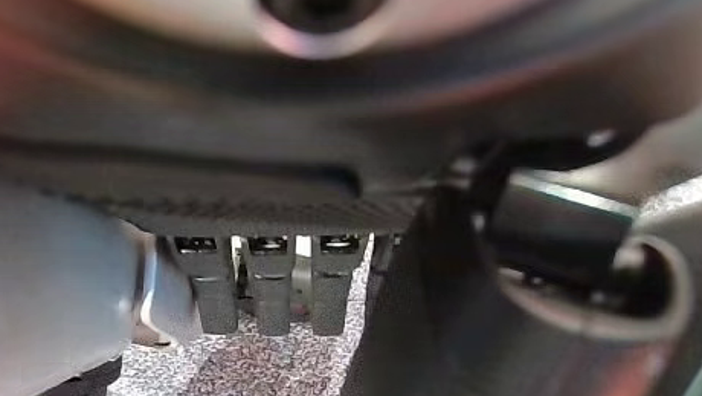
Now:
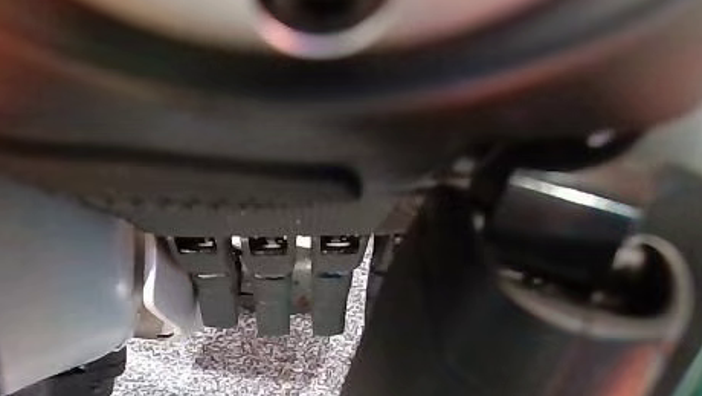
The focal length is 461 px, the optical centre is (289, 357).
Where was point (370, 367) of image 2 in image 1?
on the gripper
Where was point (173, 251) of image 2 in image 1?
on the gripper
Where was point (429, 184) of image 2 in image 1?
on the gripper
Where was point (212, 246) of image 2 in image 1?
on the gripper
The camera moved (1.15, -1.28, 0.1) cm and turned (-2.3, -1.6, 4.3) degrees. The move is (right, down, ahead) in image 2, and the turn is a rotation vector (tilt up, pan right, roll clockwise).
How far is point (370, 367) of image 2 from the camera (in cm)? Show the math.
Match in image 1: it moves with the camera, so can't triangulate
Depth by eye: about 7.7 cm
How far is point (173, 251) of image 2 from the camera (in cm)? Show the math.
Match in image 1: it moves with the camera, so can't triangulate
Depth by eye: about 11.4 cm
